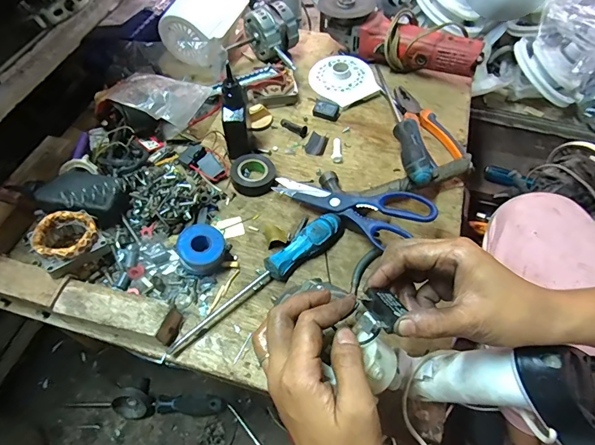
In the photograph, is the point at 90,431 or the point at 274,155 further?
the point at 90,431

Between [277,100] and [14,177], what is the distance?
0.39 meters

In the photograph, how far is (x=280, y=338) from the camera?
0.28 metres

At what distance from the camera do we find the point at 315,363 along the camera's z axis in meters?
0.26

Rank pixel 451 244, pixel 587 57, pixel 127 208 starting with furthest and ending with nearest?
pixel 587 57 > pixel 127 208 > pixel 451 244

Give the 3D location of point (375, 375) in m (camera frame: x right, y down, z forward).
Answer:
(0.054, 0.107, 0.273)

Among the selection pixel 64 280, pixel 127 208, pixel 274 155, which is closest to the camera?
pixel 64 280

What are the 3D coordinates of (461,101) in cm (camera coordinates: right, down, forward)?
(27.2, -20.0, 65.1)

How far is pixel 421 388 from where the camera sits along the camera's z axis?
0.36 m

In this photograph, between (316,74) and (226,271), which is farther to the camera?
(316,74)

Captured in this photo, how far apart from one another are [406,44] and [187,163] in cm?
40.5

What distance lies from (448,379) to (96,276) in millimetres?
400

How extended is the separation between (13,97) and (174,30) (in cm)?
26.7

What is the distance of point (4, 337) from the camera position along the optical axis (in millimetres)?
689

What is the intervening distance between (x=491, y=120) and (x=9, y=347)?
3.417 ft

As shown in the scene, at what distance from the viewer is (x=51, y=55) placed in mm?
621

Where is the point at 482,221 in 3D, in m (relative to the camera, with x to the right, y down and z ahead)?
(0.380, -0.003, 0.807)

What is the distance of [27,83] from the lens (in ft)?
1.92

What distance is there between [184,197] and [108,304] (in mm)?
152

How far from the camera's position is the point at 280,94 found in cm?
62.8

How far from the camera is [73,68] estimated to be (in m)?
0.70

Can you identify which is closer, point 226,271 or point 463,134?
point 226,271

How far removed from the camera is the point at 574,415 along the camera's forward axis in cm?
28.6
